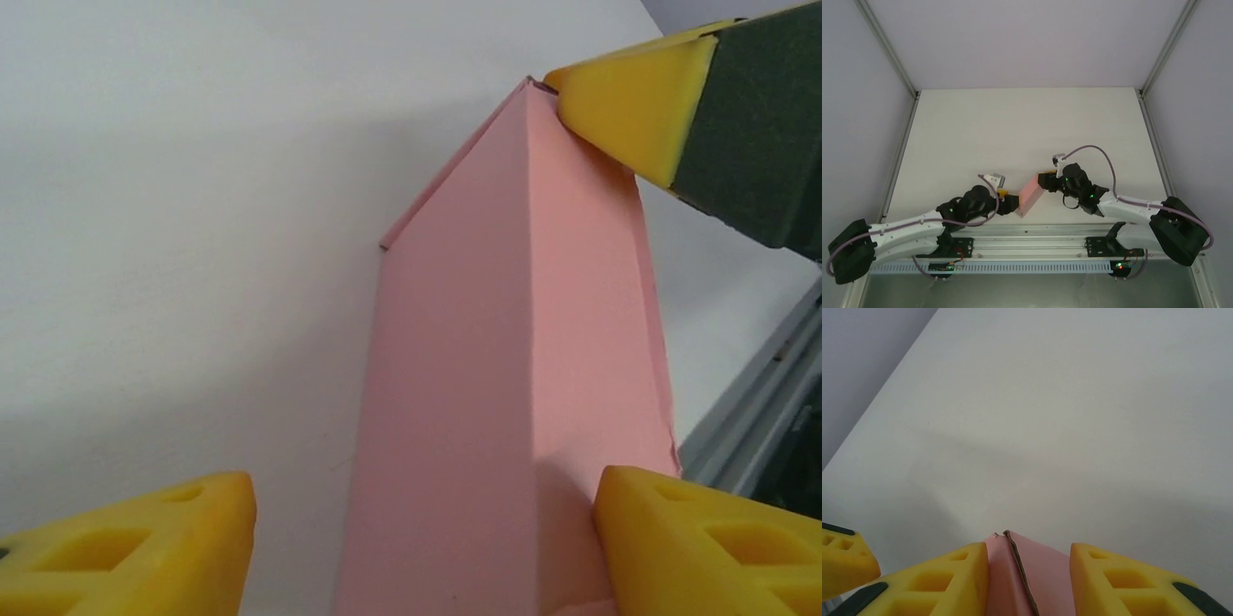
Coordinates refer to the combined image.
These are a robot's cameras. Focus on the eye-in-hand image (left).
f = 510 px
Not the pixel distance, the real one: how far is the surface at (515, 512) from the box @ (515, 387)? 2.5 cm.
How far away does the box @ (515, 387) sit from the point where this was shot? 10.8 cm.
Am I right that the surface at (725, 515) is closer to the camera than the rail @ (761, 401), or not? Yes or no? Yes.
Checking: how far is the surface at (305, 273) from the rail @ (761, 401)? 30.5 cm.
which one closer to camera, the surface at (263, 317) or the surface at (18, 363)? The surface at (18, 363).
